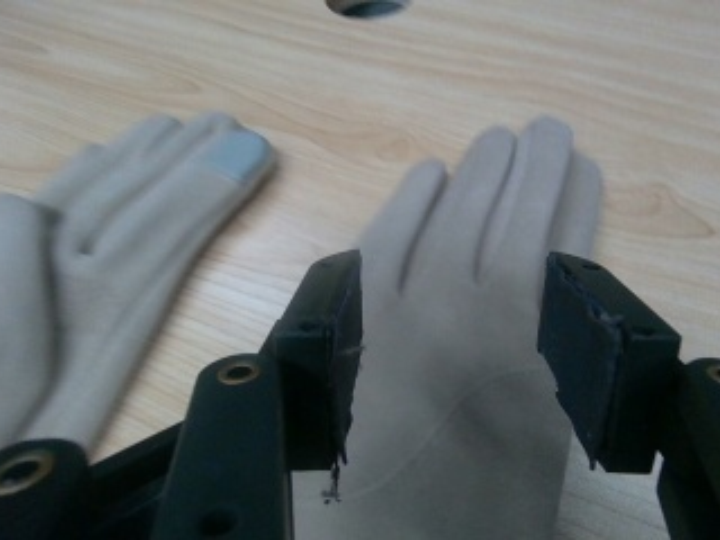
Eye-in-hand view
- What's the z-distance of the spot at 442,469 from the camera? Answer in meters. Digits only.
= 0.115
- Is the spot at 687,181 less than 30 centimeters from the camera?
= yes
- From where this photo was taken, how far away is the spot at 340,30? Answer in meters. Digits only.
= 0.257
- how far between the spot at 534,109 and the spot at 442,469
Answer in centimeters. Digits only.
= 16.2
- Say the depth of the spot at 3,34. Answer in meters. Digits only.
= 0.285
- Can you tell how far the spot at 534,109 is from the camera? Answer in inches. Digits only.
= 8.3
